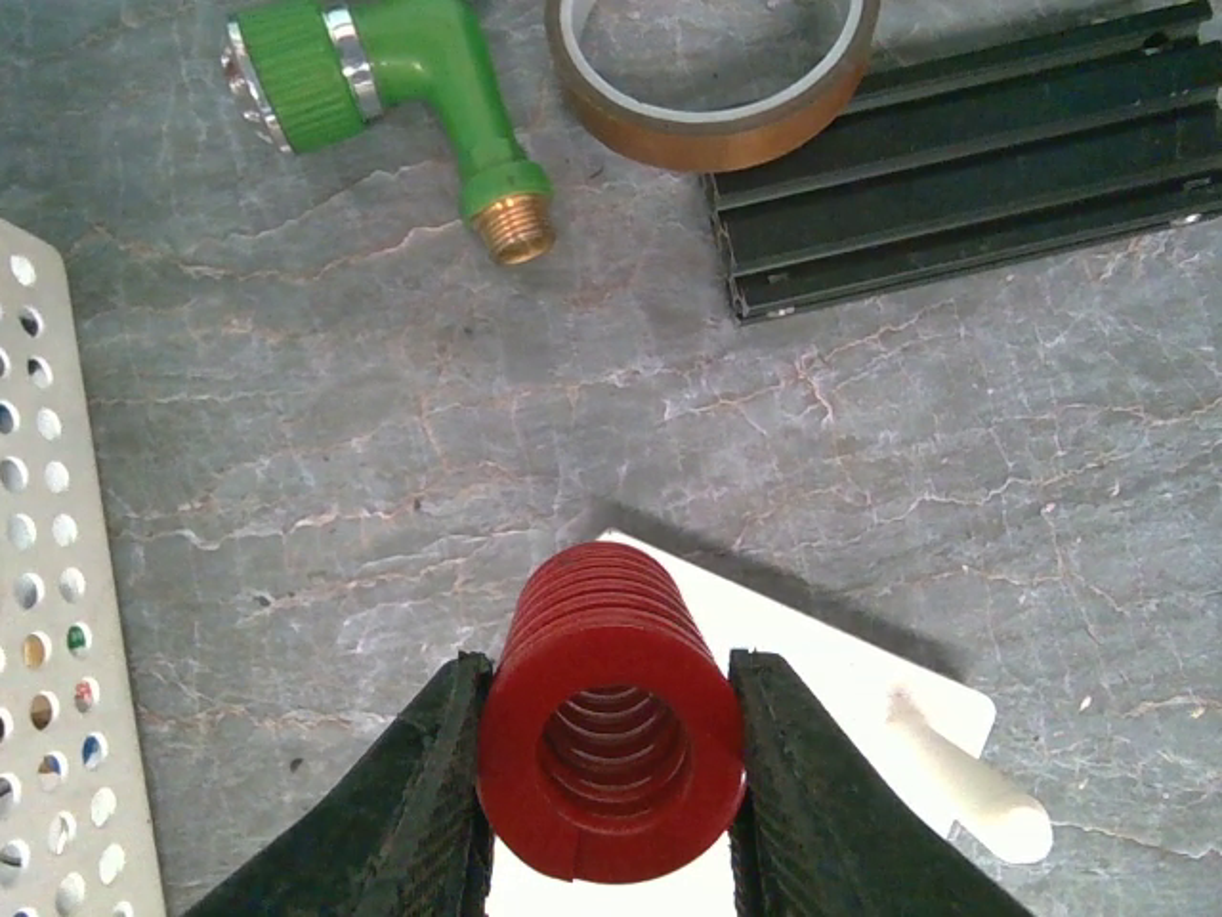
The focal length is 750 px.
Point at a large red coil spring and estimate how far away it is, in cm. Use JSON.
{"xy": [608, 725], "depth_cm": 10.1}
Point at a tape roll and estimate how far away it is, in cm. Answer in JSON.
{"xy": [749, 134], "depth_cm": 19.7}
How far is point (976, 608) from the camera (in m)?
0.22
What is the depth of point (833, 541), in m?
0.22
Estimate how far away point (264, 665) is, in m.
0.22
